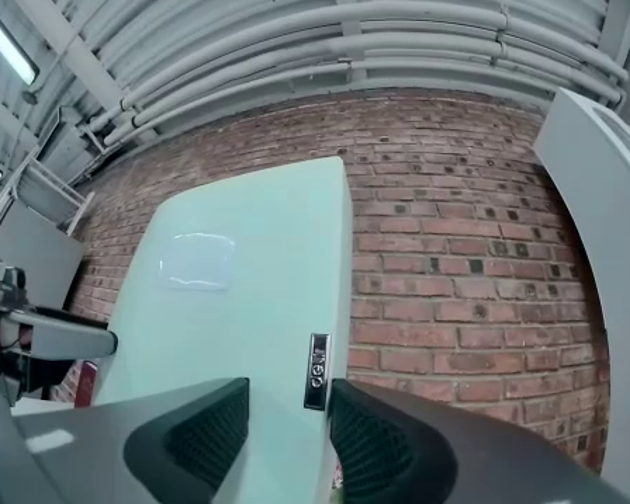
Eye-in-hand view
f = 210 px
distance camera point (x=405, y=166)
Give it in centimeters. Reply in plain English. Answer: Measured from the camera, point (x=405, y=166) is 68.8 centimeters away.
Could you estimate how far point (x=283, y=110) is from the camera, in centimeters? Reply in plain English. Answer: From the viewpoint of this photo, point (x=283, y=110) is 108.6 centimeters away.
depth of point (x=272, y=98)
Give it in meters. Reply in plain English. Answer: Looking through the camera, point (x=272, y=98) is about 1.213 meters away.
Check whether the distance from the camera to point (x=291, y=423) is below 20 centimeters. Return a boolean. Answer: True
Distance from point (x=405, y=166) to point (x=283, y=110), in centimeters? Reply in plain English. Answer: The vector from point (x=283, y=110) to point (x=405, y=166) has a length of 79.9 centimeters.
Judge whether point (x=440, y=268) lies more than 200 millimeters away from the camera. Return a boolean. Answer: True
